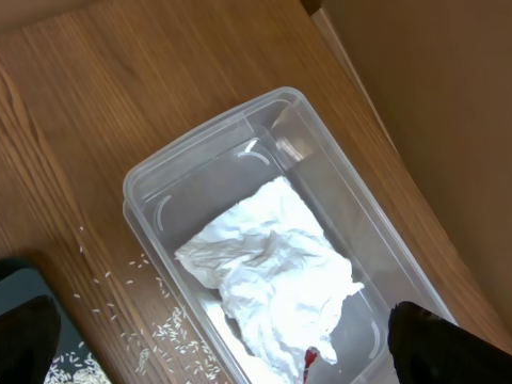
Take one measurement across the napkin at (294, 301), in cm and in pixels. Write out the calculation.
True size ≈ 18.9 cm
Edges: (225, 211), (336, 355)
Apparent size = √((336 - 225)² + (355 - 211)²) = 182 px
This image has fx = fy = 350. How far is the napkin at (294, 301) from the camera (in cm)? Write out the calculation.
Depth = focal length × true size / apparent size = 350 × 18.9 / 182 = 36.3 cm
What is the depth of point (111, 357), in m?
0.331
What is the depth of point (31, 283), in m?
0.321
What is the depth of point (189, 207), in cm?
37.6
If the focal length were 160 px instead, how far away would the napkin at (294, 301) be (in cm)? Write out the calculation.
Depth = focal length × true size / apparent size = 160 × 18.9 / 182 = 16.6 cm
